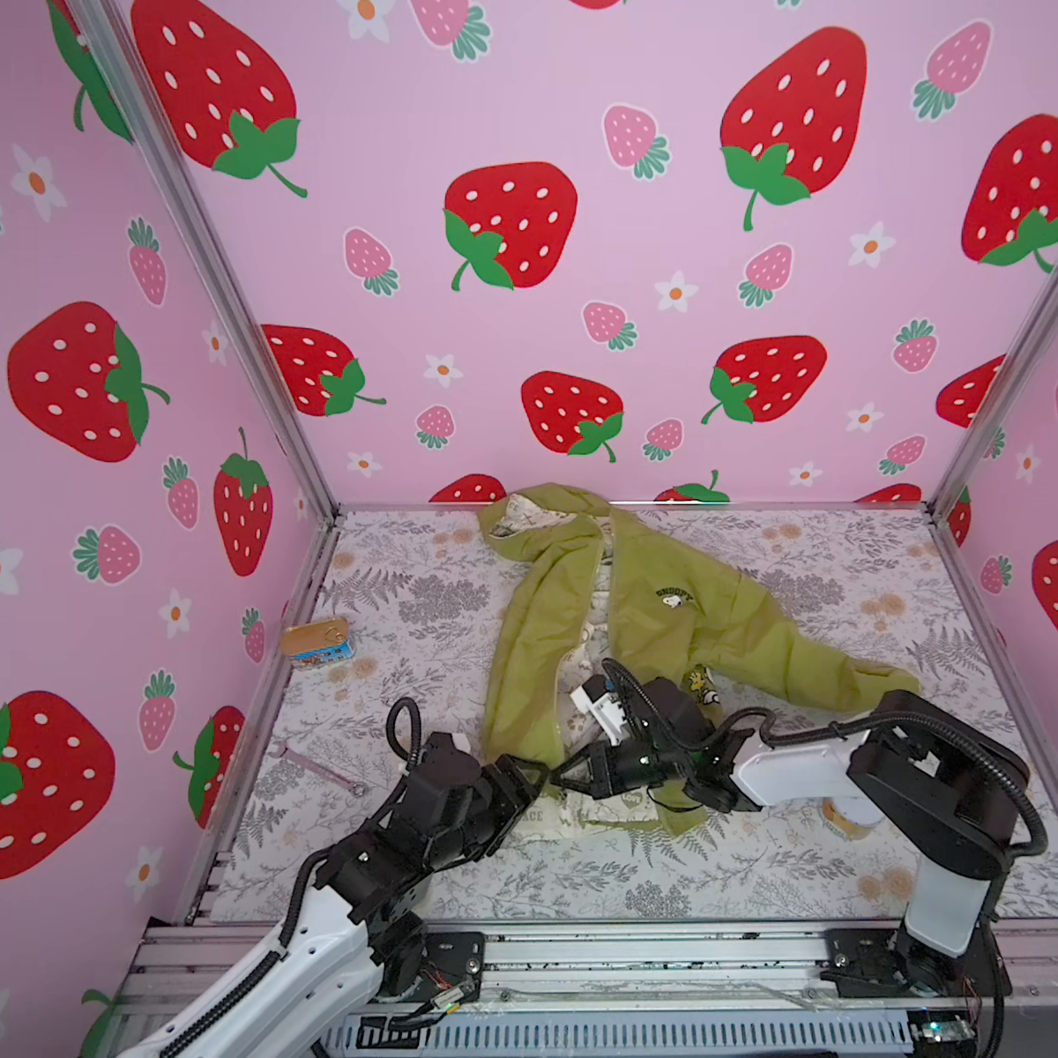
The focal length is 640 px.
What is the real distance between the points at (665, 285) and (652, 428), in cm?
26.2
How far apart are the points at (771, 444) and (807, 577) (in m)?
0.250
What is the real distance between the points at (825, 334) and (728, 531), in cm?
37.5
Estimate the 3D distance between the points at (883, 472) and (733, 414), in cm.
33.2
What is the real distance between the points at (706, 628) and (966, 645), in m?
0.427
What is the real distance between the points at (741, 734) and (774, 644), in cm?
28.5
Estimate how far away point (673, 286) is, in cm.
95.3
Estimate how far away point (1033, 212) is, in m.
0.872
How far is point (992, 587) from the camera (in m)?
1.128
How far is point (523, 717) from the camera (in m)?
0.894
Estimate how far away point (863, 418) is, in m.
1.134
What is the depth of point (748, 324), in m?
0.995
